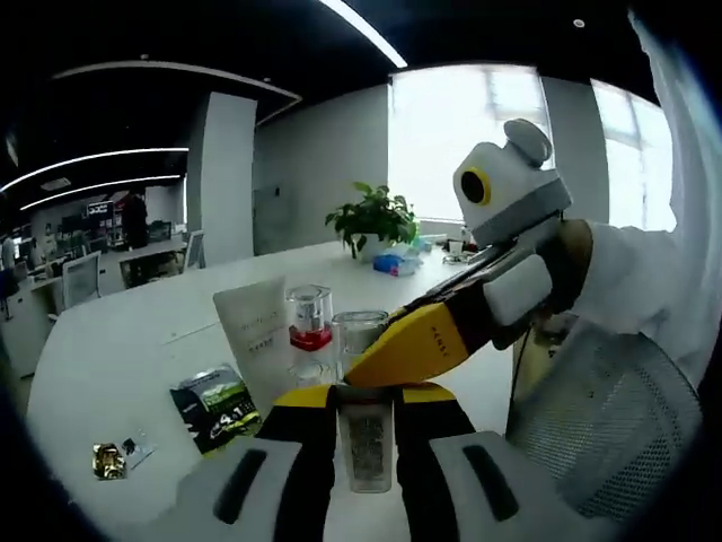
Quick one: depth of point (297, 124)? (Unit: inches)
about 118.0 inches
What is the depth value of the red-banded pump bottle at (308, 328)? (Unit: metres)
about 0.201 metres
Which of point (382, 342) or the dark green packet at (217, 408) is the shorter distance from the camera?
point (382, 342)
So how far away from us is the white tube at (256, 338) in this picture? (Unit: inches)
about 6.1 inches
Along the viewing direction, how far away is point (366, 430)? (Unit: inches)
about 3.9 inches
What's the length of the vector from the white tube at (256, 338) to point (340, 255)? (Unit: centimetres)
about 106.3 centimetres
